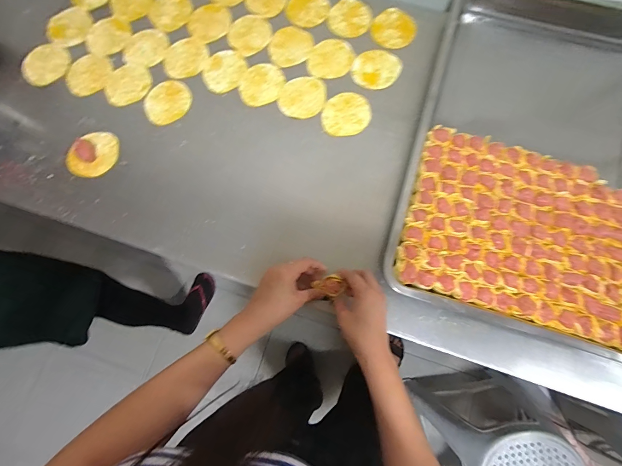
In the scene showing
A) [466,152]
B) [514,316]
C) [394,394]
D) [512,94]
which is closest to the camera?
[394,394]

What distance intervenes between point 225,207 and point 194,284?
2.733 ft

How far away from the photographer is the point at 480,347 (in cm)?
49.1

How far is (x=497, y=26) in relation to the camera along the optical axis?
2.074 ft

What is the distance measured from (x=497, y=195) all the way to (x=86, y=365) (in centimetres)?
180.6

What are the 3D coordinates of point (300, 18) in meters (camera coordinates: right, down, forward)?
(-0.020, -0.410, 0.612)

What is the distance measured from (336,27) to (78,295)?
2.889ft

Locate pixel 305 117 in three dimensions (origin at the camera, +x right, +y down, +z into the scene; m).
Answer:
(-0.010, -0.205, 0.572)

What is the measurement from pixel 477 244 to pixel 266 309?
0.33 m

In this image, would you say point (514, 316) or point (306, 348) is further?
point (306, 348)

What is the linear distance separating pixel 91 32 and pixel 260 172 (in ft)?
1.45

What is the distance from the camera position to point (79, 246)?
145.8 cm

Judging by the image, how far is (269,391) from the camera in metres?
1.20

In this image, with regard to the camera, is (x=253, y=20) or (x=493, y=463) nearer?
(x=253, y=20)

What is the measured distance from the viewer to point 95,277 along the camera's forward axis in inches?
33.07

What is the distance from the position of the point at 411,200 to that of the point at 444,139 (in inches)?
4.69

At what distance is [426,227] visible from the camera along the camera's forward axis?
1.606ft

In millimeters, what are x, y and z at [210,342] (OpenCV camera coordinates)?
(-125, 136, 403)

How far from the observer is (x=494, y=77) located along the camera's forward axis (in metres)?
0.69

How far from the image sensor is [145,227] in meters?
0.54

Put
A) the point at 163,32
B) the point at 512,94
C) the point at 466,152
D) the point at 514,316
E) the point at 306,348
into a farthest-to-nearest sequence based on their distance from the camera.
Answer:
1. the point at 306,348
2. the point at 512,94
3. the point at 163,32
4. the point at 466,152
5. the point at 514,316

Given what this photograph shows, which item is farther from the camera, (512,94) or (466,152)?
(512,94)

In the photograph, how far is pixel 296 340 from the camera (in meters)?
1.24
